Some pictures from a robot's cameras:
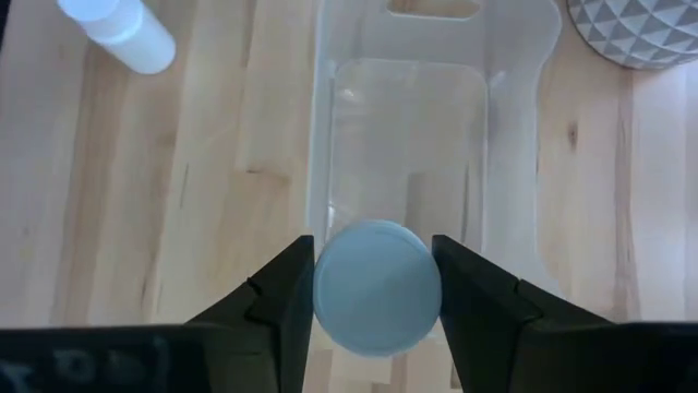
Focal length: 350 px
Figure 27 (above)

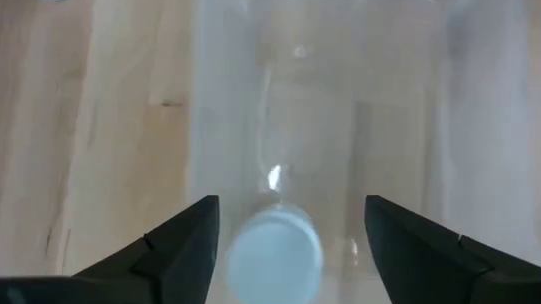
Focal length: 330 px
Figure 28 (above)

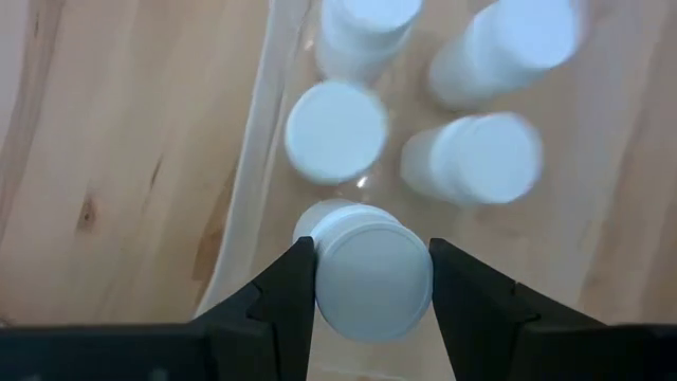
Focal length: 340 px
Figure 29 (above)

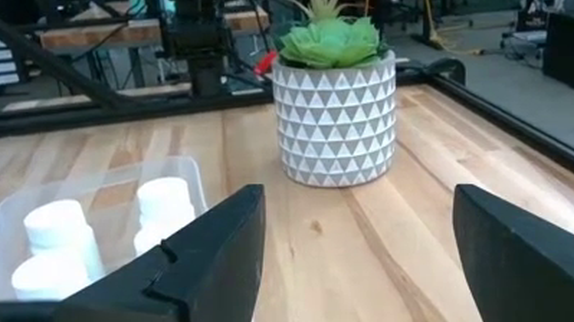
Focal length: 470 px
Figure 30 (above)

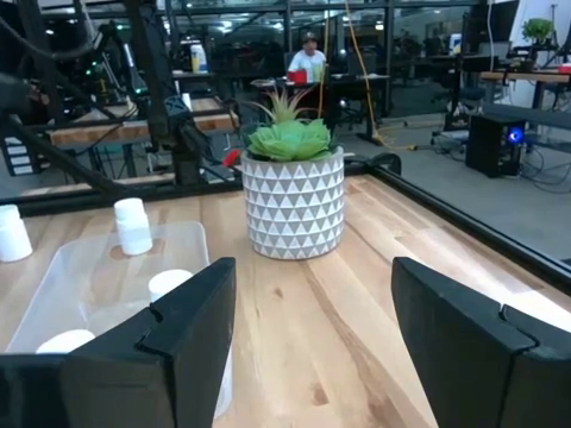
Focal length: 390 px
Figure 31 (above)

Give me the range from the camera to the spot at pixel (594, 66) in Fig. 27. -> About 28.4 centimetres.
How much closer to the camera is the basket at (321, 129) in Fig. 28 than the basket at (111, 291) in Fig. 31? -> 23.9 centimetres.
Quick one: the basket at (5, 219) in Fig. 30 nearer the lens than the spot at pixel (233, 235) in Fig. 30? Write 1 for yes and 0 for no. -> 0
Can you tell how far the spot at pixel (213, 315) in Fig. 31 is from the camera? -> About 8.0 centimetres.
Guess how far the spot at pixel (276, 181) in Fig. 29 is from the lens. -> About 20.0 centimetres.
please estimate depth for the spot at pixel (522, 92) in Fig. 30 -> About 309.0 centimetres.
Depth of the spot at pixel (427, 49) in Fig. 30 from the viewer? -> About 420.2 centimetres.
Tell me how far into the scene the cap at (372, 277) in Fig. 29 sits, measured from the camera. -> About 10.1 centimetres.
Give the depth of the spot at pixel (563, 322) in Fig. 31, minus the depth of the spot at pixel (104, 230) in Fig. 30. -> -10.7 centimetres.
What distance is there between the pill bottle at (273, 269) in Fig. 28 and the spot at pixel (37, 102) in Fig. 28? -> About 19.7 centimetres.
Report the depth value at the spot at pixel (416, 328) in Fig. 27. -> About 9.2 centimetres.
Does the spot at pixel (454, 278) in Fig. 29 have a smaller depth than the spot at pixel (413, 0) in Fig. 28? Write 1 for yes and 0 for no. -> 1
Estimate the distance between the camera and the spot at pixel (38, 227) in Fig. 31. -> About 63.7 centimetres.
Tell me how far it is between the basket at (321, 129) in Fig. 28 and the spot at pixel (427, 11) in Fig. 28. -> About 10.0 centimetres.
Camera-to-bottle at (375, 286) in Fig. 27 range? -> About 9.2 centimetres.
